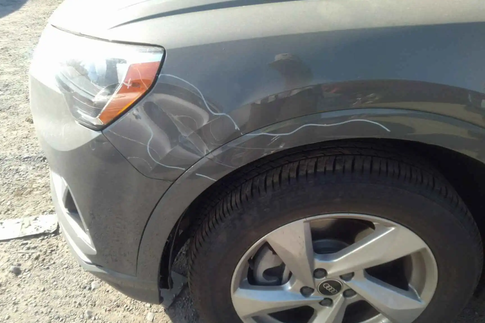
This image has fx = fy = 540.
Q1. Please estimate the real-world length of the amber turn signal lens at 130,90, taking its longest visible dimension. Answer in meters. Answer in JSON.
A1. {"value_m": 0.187}

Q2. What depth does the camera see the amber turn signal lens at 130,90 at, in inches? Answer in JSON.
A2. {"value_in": 49.5}

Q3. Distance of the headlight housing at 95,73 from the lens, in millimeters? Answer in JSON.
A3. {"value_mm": 1308}

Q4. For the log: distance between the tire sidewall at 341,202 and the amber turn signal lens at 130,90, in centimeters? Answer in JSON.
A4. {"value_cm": 56.8}

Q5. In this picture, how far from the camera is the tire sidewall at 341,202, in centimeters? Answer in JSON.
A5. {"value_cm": 131.6}

